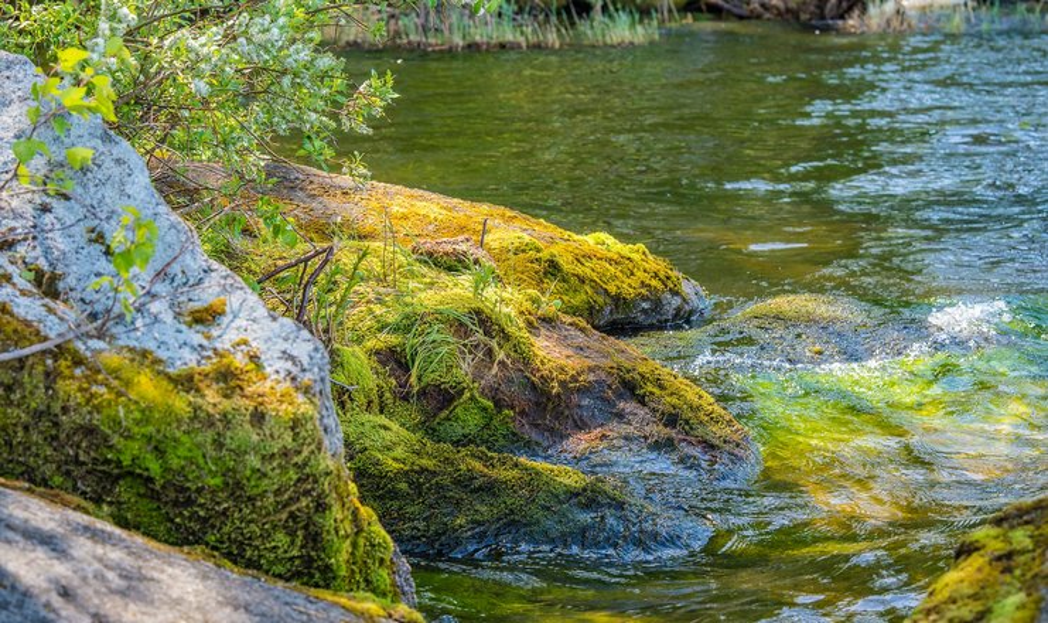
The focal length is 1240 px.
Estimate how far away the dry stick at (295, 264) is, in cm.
513.7
